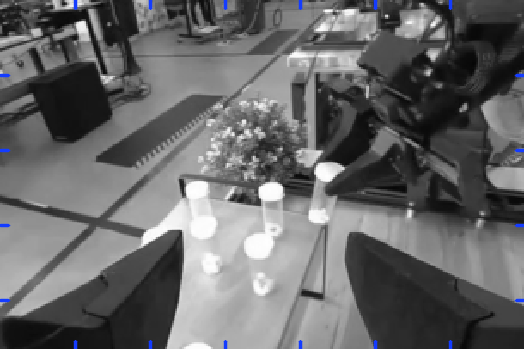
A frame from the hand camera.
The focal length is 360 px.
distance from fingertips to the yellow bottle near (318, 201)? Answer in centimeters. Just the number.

24.1

